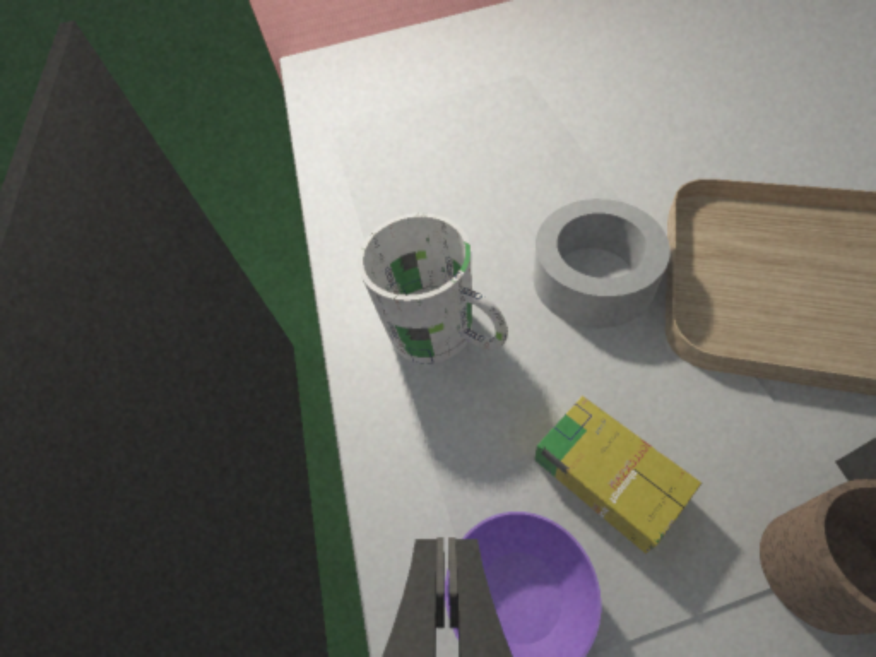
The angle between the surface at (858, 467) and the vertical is 0°.
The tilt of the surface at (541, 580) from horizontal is 0°.
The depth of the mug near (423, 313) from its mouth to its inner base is 3.9 inches.
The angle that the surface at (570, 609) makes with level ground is 45°.
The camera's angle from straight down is 34°.
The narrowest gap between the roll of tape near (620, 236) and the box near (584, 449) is 3.3 inches.
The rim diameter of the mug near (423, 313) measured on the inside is 3.1 inches.
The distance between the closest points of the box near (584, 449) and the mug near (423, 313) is 2.8 inches.
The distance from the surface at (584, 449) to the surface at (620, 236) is 8.5 inches.
